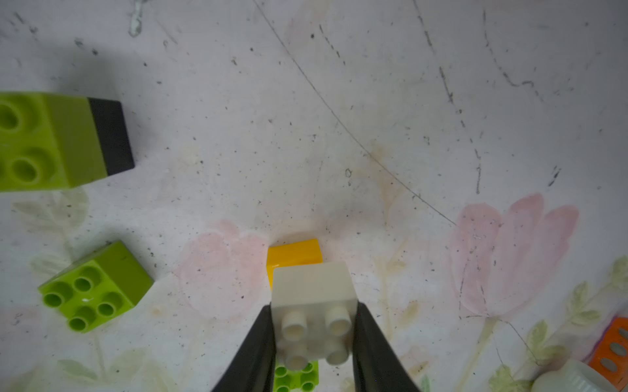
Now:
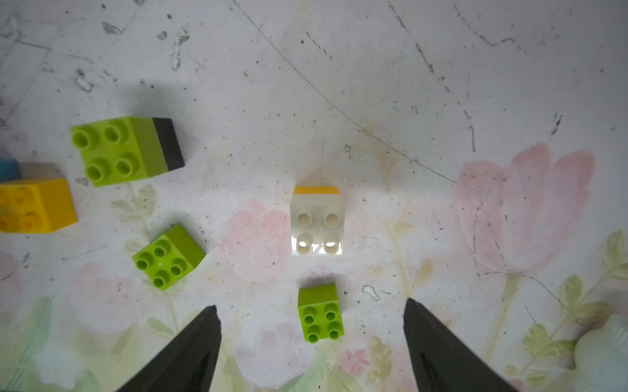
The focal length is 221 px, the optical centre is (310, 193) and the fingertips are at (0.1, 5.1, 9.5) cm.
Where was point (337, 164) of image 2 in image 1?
[334, 189]
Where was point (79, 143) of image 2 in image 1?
out of view
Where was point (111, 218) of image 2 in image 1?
[12, 225]
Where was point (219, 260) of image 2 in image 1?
[172, 290]
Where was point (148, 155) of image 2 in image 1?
[71, 155]
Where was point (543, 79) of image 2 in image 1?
[551, 129]
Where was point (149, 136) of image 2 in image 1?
[80, 125]
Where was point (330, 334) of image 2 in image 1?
[303, 385]
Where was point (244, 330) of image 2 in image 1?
[195, 372]
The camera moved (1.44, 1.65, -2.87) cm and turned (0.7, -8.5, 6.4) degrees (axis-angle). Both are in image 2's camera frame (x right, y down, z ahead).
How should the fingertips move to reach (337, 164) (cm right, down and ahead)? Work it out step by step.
Match in image 1: (334, 189)
Lens distortion: small
With the camera's turn undone = (334, 189) rotated by (-0.7, 8.5, -6.4) degrees = (367, 187)
Disparity in x = 367 - 337 = 30 px
Pixels from centre = 367 - 310 = 57 px
Depth = (focal length · move right - pixels from centre · move ahead) / disparity = (221 · 1.44 - 57 · (-2.87)) / 30 = (318.24 - (-163.59)) / 30 = 481.83 / 30 = 16.1 cm
Right of the camera = (x - centre x) · depth / focal length = (337 - 310) · 16.1 / 221 = 2.0 cm
Down from the camera = (y - centre y) · depth / focal length = (164 - 193) · 16.1 / 221 = -2.1 cm
Offset = (right, down, depth) - fingertips = (2.0, -2.1, 16.1) - (0.1, 5.1, 9.5) = (1.9, -7.2, 6.6) cm
Between the fingers? no
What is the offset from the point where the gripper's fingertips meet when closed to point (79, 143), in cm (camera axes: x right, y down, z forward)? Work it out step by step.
Match in image 1: out of view, so can't triangulate
Depth by eye ≈ 11.4 cm
Right of the camera ≈ -12.0 cm
Down from the camera ≈ -2.4 cm
Offset = (right, down, depth) - fingertips = (-12.0, -2.4, 11.4) - (0.1, 5.1, 9.5) = (-12.1, -7.5, 1.9) cm
Between the fingers? no
